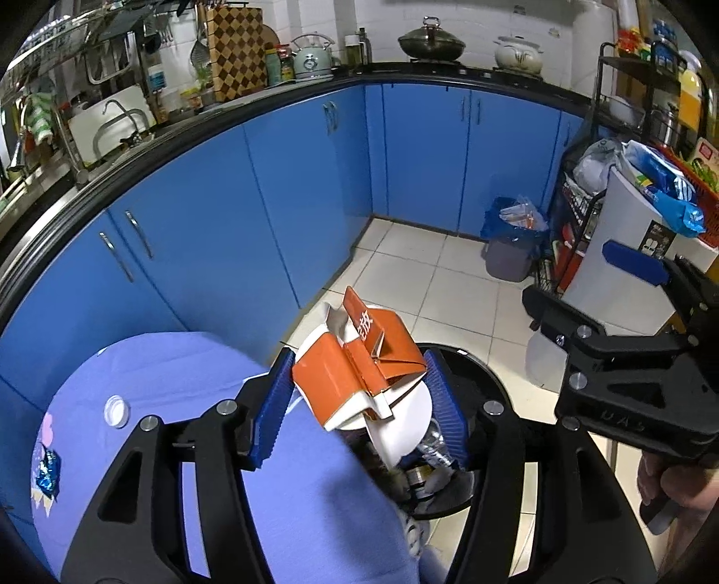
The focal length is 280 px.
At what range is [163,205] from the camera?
41.9 cm

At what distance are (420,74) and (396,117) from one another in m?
0.23

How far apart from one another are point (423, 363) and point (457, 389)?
0.03 metres

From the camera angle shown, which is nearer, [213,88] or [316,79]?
[213,88]

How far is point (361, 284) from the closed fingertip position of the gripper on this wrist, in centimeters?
104.0

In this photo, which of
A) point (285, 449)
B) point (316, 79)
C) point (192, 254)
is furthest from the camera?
point (316, 79)

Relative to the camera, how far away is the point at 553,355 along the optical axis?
0.68 metres

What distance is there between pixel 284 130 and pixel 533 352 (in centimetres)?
104.5

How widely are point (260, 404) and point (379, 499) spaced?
0.17 m

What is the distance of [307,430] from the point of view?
21.6cm

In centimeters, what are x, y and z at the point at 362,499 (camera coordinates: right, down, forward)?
(0.4, 16.5, 17.1)

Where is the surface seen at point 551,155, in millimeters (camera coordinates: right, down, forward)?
(777, -537, 814)

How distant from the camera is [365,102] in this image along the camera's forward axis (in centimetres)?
101.1

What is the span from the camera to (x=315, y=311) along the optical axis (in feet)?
3.54

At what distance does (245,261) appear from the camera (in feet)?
2.26

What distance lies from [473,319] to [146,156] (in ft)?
3.62

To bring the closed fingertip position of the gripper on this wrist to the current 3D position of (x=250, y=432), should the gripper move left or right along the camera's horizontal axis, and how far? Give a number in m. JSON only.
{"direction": "left", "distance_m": 0.029}

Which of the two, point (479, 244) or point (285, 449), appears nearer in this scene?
point (285, 449)

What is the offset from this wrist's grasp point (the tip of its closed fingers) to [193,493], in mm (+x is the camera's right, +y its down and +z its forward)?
(-149, 151, 37)

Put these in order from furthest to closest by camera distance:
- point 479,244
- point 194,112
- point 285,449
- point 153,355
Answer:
point 479,244 > point 194,112 > point 153,355 > point 285,449

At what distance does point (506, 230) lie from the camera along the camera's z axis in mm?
939

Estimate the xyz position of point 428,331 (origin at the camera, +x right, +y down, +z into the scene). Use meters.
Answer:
(0.257, 0.154, 0.974)

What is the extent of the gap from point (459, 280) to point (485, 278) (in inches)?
4.96

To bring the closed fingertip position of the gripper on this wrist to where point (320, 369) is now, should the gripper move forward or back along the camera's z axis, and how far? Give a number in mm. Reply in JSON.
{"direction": "back", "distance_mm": 31}

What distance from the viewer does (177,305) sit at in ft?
1.68

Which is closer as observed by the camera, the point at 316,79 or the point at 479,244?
the point at 316,79

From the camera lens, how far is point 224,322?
2.188 feet
